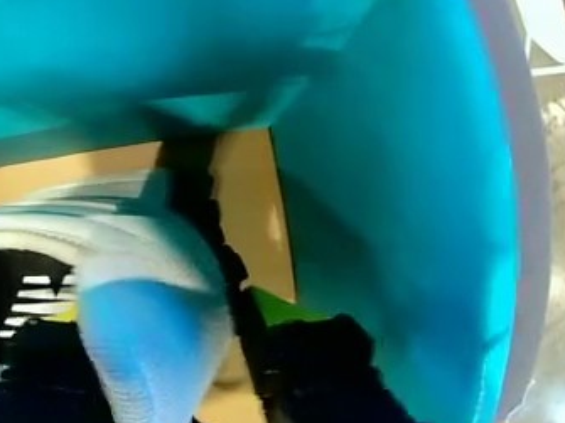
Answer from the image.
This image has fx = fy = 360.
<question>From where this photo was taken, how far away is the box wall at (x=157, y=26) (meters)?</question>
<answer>0.057 m.</answer>
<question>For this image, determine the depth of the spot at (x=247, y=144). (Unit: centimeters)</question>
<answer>17.2 cm.</answer>
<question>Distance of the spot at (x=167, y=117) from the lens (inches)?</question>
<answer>4.8 in.</answer>
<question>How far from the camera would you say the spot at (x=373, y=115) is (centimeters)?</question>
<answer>7.7 cm.</answer>
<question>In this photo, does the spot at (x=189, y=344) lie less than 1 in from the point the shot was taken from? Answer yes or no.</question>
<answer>No.</answer>
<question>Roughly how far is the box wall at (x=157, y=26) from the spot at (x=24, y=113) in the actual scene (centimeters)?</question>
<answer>5.7 cm.</answer>
